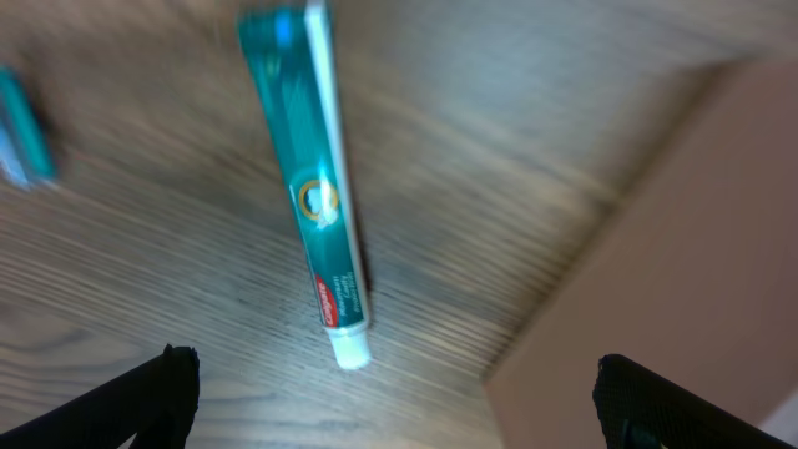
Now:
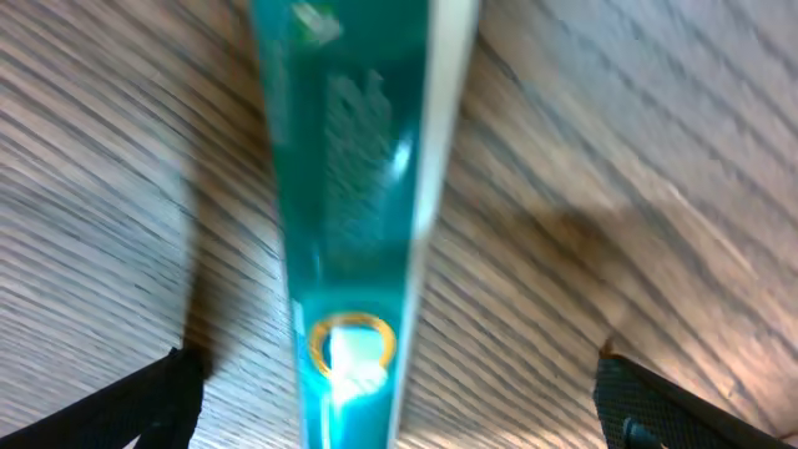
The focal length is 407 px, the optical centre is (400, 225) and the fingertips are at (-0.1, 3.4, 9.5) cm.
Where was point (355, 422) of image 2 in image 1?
[330, 242]
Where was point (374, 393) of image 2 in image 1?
[333, 223]
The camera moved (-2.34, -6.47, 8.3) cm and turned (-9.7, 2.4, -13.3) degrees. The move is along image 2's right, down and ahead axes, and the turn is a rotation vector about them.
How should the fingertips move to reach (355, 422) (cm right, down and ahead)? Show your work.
Match in image 1: (330, 242)
Lens distortion: small
With the camera's turn undone = (330, 242) rotated by (9.7, -2.4, 13.3) degrees = (318, 154)
Disparity in y = 154 - 422 = -268 px
Pixels from centre = 154 - 225 = -71 px
Depth = (focal length × move down - pixels from centre × move ahead) / disparity = (407 × (-6.47) - (-71) × 8.3) / (-268) = (-2633.29 - (-589.3)) / (-268) = -2043.99 / (-268) = 7.6 cm
Right of the camera = (x - centre x) × depth / focal length = (355 - 400) × 7.6 / 407 = -0.8 cm
Down from the camera = (y - centre y) × depth / focal length = (422 - 225) × 7.6 / 407 = 3.7 cm
From the fingertips = (right, down, depth) - fingertips = (-0.8, 3.7, 7.6) - (-0.1, 3.4, 9.5) = (-0.7, 0.3, -1.9) cm
Between the fingers? yes
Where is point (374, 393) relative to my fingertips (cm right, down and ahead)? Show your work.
Match in image 1: (333, 223)
Lens distortion: small
With the camera's turn undone = (333, 223) rotated by (9.7, -2.4, 13.3) degrees = (324, 136)
Disparity in y = 136 - 393 = -257 px
Pixels from centre = 136 - 225 = -89 px
Depth = (focal length × move down - pixels from centre × move ahead) / disparity = (407 × (-6.47) - (-89) × 8.3) / (-257) = (-2633.29 - (-738.7)) / (-257) = -1894.59 / (-257) = 7.4 cm
Right of the camera = (x - centre x) × depth / focal length = (374 - 400) × 7.4 / 407 = -0.5 cm
Down from the camera = (y - centre y) × depth / focal length = (393 - 225) × 7.4 / 407 = 3.1 cm
From the fingertips = (right, down, depth) - fingertips = (-0.5, 3.1, 7.4) - (-0.1, 3.4, 9.5) = (-0.4, -0.3, -2.1) cm
Between the fingers? maybe
